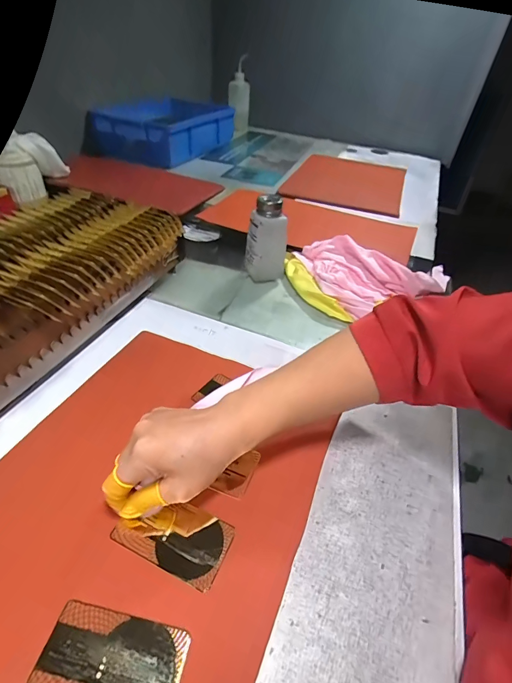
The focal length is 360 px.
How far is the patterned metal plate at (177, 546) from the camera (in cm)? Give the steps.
Edges: (118, 520), (215, 577)
True size ≈ 8.7 cm
Size in the image = sqrt((215 - 118)^2 + (577 - 520)^2) = 113 px
Depth = focal length * true size / size in the image = 360 * 8.7 / 113 = 27.7 cm
